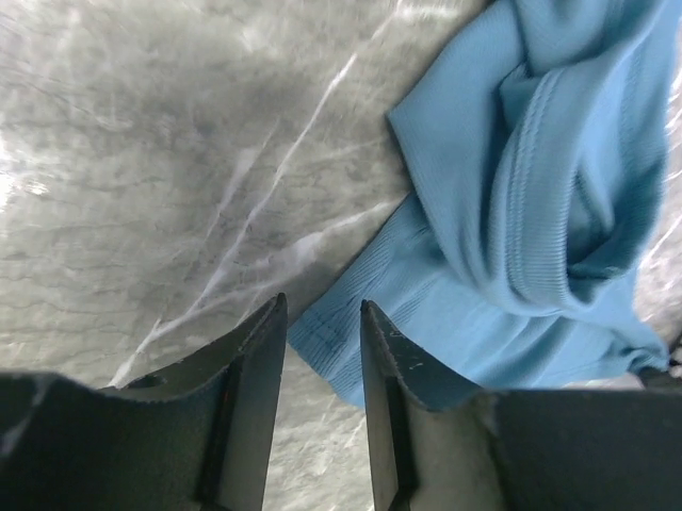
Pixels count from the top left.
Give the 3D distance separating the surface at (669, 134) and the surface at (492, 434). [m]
Just about 0.322 metres.
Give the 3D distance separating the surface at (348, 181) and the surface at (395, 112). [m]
Just about 0.032 metres.
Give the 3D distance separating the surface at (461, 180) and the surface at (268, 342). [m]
Just about 0.104 metres.
